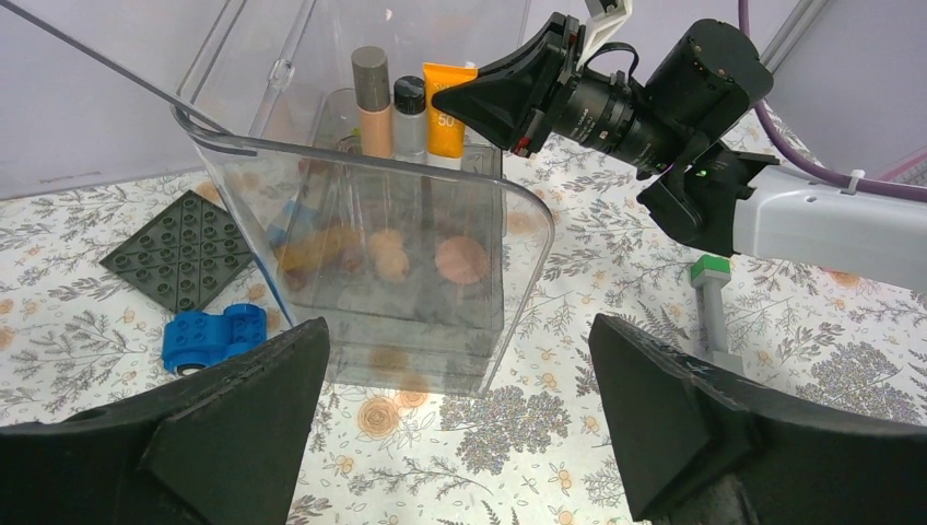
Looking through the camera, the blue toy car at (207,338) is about 18 inches away.
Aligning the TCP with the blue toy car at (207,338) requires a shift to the left.
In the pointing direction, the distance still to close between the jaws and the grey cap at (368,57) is 12 inches.
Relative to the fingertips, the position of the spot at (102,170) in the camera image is higher.
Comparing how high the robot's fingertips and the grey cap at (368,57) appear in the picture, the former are lower.
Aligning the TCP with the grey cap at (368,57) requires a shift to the left.
